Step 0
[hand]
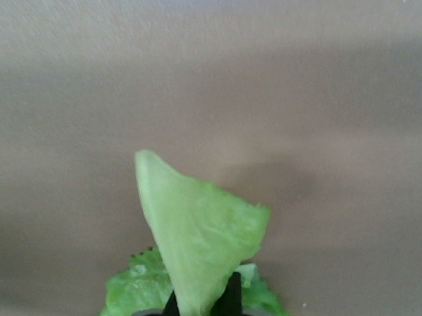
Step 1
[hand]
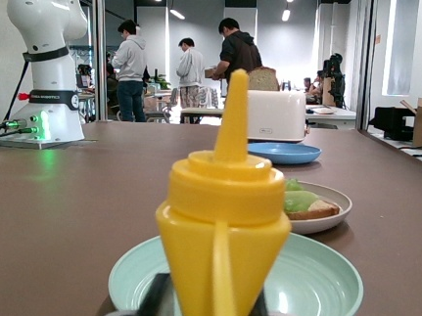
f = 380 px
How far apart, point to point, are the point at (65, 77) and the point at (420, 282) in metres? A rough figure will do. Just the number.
1.01
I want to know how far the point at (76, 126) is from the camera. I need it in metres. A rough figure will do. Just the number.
1.11
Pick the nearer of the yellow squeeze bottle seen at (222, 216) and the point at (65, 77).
yellow squeeze bottle seen at (222, 216)
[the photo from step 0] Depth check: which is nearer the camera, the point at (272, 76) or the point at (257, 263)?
point at (272, 76)
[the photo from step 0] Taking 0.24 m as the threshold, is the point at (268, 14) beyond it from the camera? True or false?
False
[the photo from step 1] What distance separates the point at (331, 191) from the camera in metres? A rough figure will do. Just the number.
0.55
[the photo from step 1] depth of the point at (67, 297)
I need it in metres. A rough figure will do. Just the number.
0.31
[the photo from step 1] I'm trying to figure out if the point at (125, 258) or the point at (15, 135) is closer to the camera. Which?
point at (125, 258)
